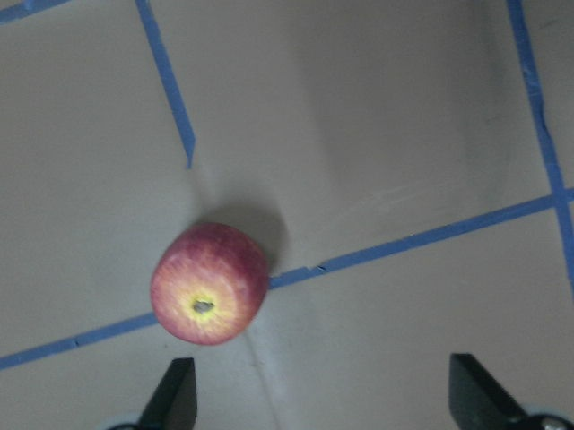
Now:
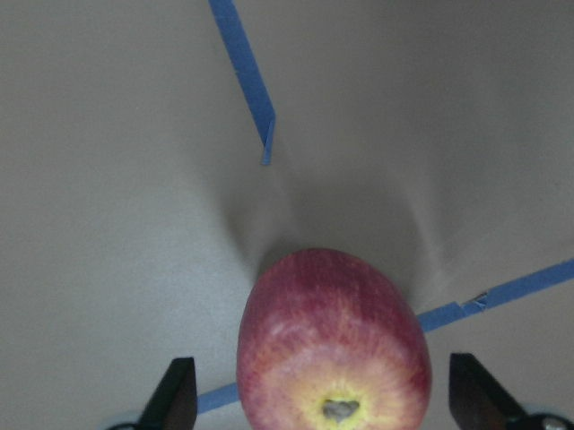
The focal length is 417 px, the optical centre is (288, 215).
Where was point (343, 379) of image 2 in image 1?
[202, 287]
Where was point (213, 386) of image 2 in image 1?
[149, 310]
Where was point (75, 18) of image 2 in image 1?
[80, 74]
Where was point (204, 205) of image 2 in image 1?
[149, 192]
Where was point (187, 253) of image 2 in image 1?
[137, 221]
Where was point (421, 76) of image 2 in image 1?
[285, 123]
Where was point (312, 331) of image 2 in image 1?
[187, 260]
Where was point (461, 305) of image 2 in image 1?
[309, 268]
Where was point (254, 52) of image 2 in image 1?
[184, 101]
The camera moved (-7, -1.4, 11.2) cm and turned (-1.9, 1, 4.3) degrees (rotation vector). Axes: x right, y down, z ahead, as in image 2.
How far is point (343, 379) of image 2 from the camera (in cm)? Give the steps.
In image 1: (202, 287)
Lens distortion: small
With the camera's turn undone = (202, 287) rotated by (1.9, -1, -4.3) degrees = (200, 280)
Disparity in x = 200 - 343 = -143 px
Pixels from centre = 200 - 288 = -88 px
Depth = (focal length * move right - pixels from centre * move ahead) / disparity = (417 * (-7) - (-88) * 11.2) / (-143) = (-2919 - (-985.6)) / (-143) = -1933.4 / (-143) = 13.5 cm
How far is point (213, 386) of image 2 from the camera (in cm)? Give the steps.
In image 1: (149, 310)
Lens distortion: small
With the camera's turn undone = (149, 310) rotated by (1.9, -1, -4.3) degrees = (149, 306)
Disparity in y = 306 - 386 = -80 px
Pixels from centre = 306 - 215 = 91 px
Depth = (focal length * move down - pixels from centre * move ahead) / disparity = (417 * (-1.4) - 91 * 11.2) / (-80) = (-583.8 - 1019.2) / (-80) = -1603 / (-80) = 20.0 cm
